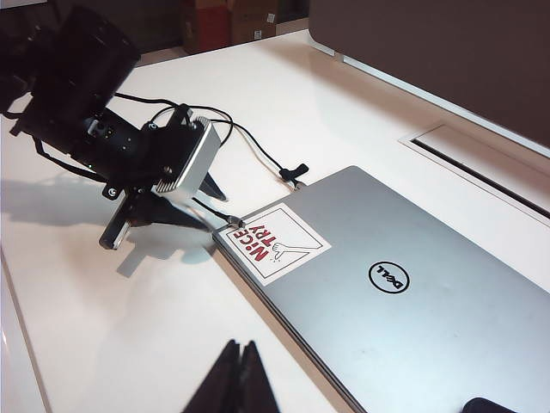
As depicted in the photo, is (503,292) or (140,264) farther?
(140,264)

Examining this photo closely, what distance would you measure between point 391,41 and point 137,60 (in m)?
0.55

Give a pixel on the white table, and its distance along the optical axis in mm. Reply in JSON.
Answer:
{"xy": [130, 327], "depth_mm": 367}

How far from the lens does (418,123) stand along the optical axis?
67.7 cm

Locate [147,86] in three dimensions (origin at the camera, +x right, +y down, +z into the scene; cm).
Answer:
(-25.5, -22.8, 75.4)

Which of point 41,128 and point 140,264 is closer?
point 41,128

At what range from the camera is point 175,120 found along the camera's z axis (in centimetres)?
40.8

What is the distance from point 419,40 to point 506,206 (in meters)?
0.34

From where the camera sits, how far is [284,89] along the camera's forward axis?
76.2 centimetres

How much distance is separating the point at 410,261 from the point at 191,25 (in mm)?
2699

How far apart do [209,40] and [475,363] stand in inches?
108.86

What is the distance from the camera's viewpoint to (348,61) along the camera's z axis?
864mm

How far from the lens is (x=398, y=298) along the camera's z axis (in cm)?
37.8

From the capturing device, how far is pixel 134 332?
1.193 feet

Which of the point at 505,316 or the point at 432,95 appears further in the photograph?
the point at 432,95

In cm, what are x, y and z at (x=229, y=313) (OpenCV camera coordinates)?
(-5.0, 10.6, 38.2)

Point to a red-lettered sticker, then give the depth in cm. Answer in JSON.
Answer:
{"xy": [272, 243], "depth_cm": 42.6}

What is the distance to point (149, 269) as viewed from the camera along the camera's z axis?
420mm

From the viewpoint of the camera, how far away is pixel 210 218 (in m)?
0.48
